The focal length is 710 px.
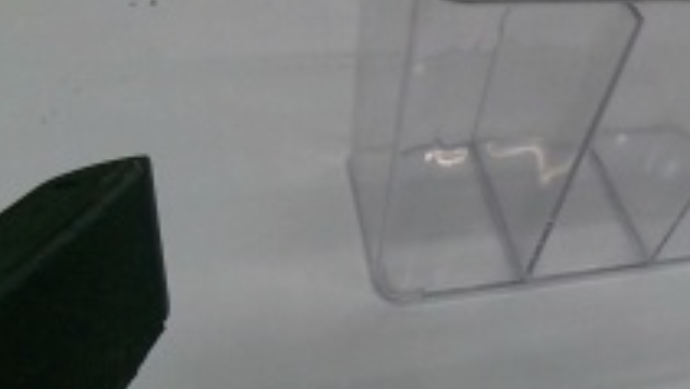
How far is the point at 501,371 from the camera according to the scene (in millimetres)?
187

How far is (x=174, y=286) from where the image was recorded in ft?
0.658

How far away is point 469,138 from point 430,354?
2.61 inches

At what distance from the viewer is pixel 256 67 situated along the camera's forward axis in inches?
10.28

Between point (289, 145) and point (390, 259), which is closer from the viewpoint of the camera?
point (390, 259)

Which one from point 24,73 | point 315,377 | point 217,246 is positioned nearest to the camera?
point 315,377

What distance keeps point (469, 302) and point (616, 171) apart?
5.8 cm

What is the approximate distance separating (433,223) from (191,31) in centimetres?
13.9

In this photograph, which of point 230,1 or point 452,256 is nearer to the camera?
point 452,256

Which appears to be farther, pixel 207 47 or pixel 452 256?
pixel 207 47

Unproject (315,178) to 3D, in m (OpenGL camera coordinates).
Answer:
(-0.009, 0.005, -0.228)

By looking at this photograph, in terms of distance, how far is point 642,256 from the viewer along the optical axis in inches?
8.11

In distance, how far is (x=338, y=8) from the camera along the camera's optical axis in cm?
28.7

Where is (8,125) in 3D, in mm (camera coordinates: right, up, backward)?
(-103, 22, -237)

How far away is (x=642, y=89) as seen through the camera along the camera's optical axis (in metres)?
0.146

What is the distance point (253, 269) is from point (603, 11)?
0.394 feet

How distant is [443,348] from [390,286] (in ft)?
0.075

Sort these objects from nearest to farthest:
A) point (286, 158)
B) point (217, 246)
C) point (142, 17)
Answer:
point (217, 246) → point (286, 158) → point (142, 17)

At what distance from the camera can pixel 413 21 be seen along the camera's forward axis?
5.12 inches

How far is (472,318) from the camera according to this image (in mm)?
197

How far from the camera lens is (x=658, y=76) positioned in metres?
0.143

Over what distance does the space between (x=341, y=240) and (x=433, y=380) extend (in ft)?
0.165

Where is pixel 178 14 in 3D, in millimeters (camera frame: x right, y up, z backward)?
(-62, 68, -278)
